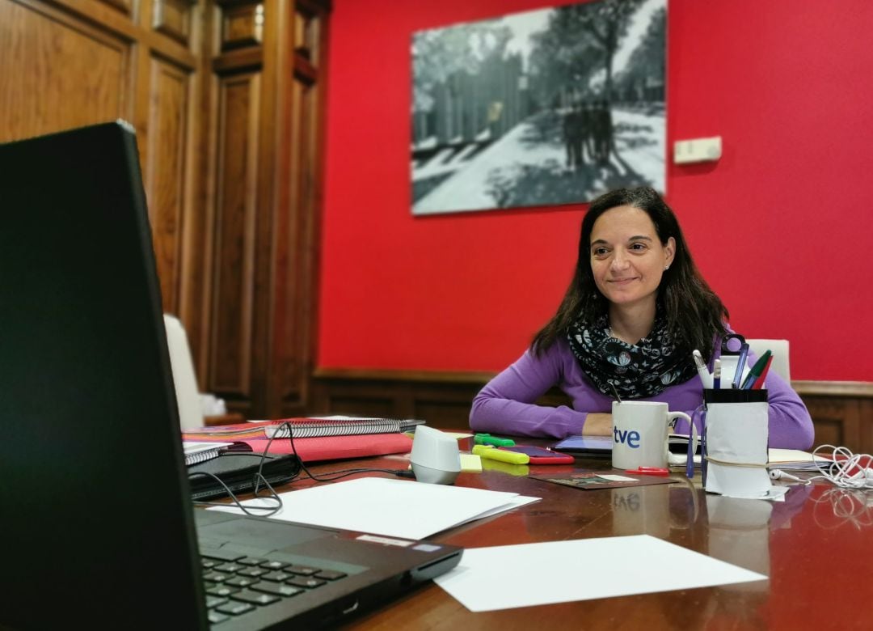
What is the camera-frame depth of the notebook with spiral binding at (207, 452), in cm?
94.5
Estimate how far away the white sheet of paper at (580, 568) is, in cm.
54.1
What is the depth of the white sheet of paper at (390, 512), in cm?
76.8
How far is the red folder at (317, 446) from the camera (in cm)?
115.9
